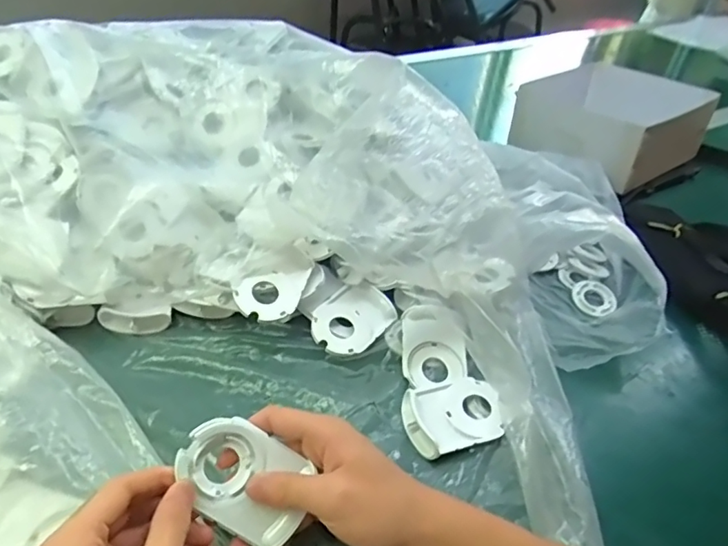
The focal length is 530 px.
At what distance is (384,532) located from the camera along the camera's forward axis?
0.296 metres

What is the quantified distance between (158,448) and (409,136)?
314 millimetres

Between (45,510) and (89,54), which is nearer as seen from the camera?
(45,510)

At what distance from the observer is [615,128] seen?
68.6 cm

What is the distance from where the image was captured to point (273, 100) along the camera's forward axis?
575 millimetres

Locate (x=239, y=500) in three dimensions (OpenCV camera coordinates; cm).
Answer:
(-7.5, 13.7, 31.7)

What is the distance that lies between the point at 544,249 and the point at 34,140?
0.495 metres

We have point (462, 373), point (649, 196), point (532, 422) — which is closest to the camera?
point (532, 422)

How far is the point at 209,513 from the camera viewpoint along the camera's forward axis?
0.309 m

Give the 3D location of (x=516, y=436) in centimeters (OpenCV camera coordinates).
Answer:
(11.1, 12.0, 38.6)

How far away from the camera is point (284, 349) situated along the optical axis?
18.32 inches

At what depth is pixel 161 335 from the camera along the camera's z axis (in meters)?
0.471

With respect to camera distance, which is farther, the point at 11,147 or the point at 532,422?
the point at 11,147

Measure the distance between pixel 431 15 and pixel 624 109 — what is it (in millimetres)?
1151

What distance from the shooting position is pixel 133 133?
0.544m

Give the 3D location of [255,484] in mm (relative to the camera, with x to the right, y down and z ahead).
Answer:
(-65, 127, 316)

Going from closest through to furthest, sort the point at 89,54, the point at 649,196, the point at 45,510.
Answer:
1. the point at 45,510
2. the point at 89,54
3. the point at 649,196

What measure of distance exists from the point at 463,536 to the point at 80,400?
0.263 m

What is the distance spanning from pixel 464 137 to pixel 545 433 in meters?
0.260

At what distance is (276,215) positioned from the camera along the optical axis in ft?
1.405

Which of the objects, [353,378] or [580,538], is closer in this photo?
[580,538]

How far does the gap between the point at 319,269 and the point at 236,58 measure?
273 mm

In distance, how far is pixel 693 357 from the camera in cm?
50.8
